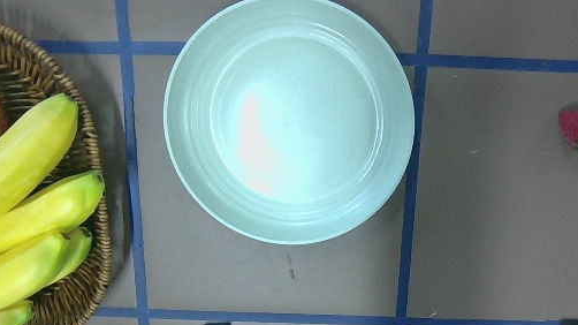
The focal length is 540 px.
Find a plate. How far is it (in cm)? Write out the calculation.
Location: (289, 119)
Edges: (164, 118), (413, 118)
Span in the image = 413 - 164 = 249 px
Real span ≈ 19.6 cm
Depth = focal length × real span / span in the image = 540 × 19.6 / 249 = 42.5 cm
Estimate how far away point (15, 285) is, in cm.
39.8
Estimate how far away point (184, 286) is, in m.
0.489
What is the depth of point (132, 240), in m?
0.476
